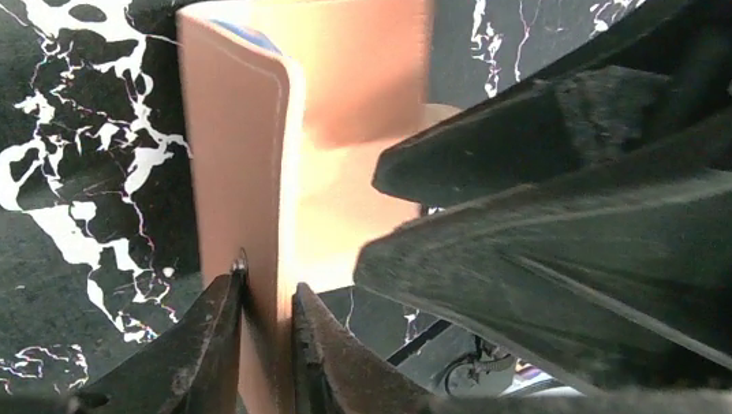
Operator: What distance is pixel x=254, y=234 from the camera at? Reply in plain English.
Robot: In camera coordinates, pixel x=254, y=234 has a depth of 131 millimeters.
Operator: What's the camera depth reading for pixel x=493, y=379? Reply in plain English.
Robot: Pixel x=493, y=379 has a depth from the camera of 443 millimeters.
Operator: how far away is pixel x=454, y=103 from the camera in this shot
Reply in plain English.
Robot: The depth of pixel x=454, y=103 is 271 millimeters.
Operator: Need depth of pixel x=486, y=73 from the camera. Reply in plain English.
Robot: Pixel x=486, y=73 is at a depth of 276 millimeters.
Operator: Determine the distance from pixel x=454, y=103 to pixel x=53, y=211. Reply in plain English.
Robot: From pixel x=454, y=103 to pixel x=53, y=211 it is 175 millimeters.
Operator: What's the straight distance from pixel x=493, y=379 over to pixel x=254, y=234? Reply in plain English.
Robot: As the crow flies, pixel x=493, y=379 to pixel x=254, y=234 is 352 millimeters.
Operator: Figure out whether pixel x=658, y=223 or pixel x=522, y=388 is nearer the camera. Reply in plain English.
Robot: Between pixel x=658, y=223 and pixel x=522, y=388, the nearer to the camera turns out to be pixel x=658, y=223.
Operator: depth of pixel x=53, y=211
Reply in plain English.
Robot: The photo places pixel x=53, y=211 at a depth of 165 millimeters.
